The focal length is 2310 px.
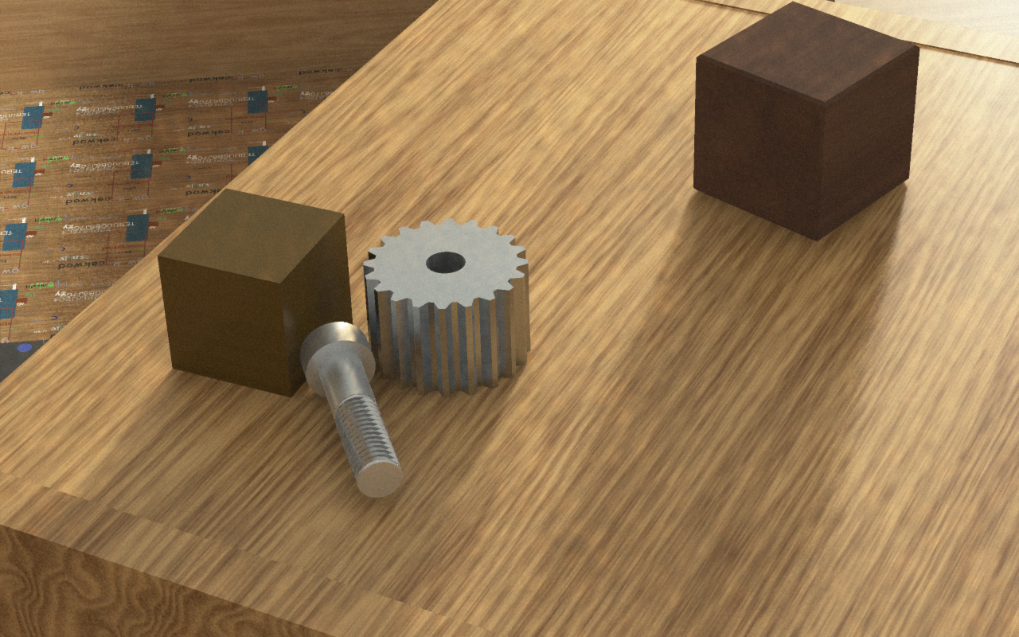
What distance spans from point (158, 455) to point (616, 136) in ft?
0.547

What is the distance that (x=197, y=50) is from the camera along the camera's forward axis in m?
3.305

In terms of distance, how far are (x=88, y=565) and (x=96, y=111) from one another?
2.854 meters

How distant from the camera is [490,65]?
63.5cm

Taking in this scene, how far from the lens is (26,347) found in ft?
4.484

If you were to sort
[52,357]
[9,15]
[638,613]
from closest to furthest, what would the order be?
[638,613] < [52,357] < [9,15]

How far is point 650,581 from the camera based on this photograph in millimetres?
456

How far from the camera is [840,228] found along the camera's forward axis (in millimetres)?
561

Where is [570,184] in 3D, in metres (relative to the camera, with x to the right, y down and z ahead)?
(0.015, -0.034, 0.582)

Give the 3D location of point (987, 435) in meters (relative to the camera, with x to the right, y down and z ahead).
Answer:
(0.102, 0.025, 0.492)

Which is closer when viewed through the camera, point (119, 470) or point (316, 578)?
point (316, 578)

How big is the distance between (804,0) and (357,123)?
140mm

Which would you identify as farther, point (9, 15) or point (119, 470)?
point (9, 15)

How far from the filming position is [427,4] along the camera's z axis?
330.1cm

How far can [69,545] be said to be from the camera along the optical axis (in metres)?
0.469

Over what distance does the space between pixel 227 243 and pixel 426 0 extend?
282.5 centimetres

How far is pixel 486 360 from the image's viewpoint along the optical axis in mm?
507
